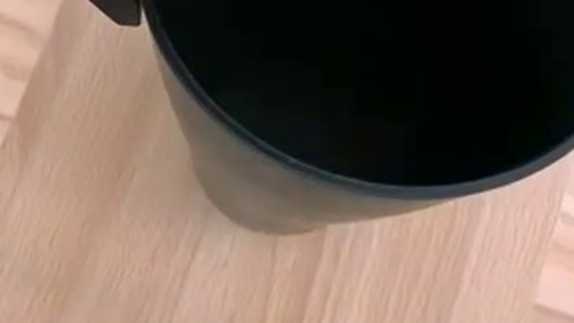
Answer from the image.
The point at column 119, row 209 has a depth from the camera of 0.22 meters.
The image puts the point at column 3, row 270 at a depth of 0.21 meters.
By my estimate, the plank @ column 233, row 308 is 0.23 meters from the camera.
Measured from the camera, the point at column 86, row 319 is 0.21 meters away.
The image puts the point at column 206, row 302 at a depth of 0.22 meters.
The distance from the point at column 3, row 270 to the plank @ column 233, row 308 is 0.08 meters.
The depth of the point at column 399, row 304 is 0.24 meters.
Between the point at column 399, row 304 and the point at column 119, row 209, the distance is 0.11 meters.
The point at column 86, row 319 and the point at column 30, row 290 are 0.02 meters apart.
